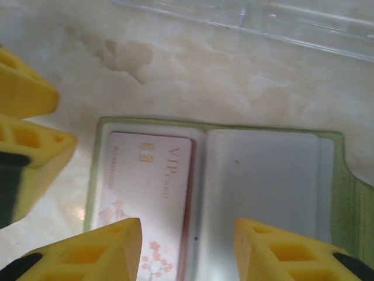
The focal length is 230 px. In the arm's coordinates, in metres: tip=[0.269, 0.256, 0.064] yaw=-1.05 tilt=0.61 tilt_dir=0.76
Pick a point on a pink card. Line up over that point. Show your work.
Pink card: at (146, 187)
Where the gripper would land: (200, 213)
Offset right in the picture ≈ -0.033 m
Offset up in the picture ≈ 0.014 m
Picture right, in the arm's axes = (cos(yaw), sin(yaw)) = (cos(-1.05), sin(-1.05)) = (0.498, -0.867)
Picture up, in the arm's axes = (-sin(yaw), cos(yaw)) = (0.867, 0.498)
Move = offset right × picture right + offset up × picture up = -0.033 × (0.498, -0.867) + 0.014 × (0.867, 0.498) = (-0.004, 0.036) m
Goal = tip + move = (0.269, 0.256) + (-0.004, 0.036) = (0.265, 0.292) m
Length of the move = √((-0.004)² + 0.036²) = 0.036 m
Lined up before the move (within 0.02 m)? 0.036 ≥ 0.02, so no
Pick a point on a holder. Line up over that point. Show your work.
Holder: at (350, 193)
Where the gripper would land: (200, 213)
Offset right in the picture ≈ 0.088 m
Offset up in the picture ≈ 0.011 m
Picture right, in the arm's axes = (cos(yaw), sin(yaw)) = (cos(-1.05), sin(-1.05)) = (0.498, -0.867)
Picture up, in the arm's axes = (-sin(yaw), cos(yaw)) = (0.867, 0.498)
Move = offset right × picture right + offset up × picture up = 0.088 × (0.498, -0.867) + 0.011 × (0.867, 0.498) = (0.053, -0.071) m
Goal = tip + move = (0.269, 0.256) + (0.053, -0.071) = (0.322, 0.185) m
Length of the move = √(0.053² + (-0.071)²) = 0.089 m
Lined up before the move (within 0.02 m)? 0.089 ≥ 0.02, so no
